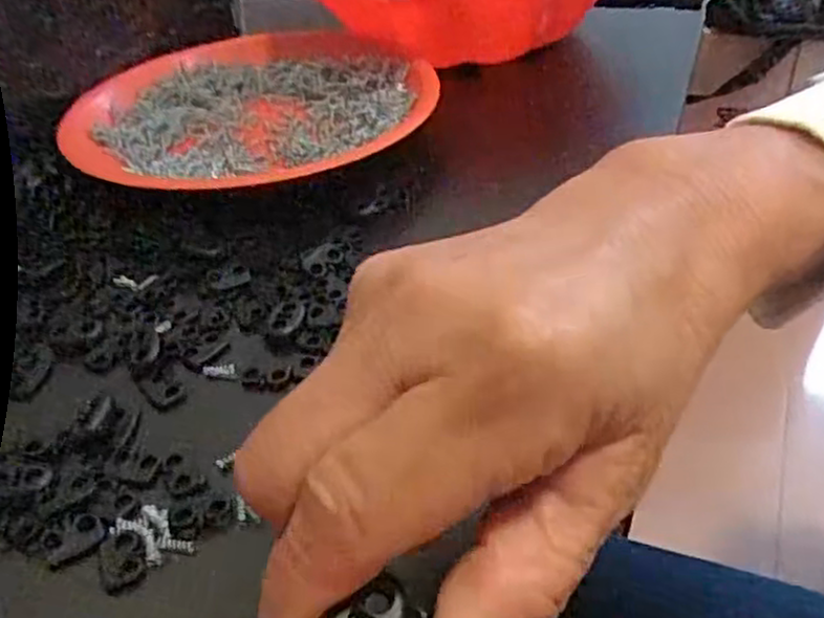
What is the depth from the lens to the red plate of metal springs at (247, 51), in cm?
42.6
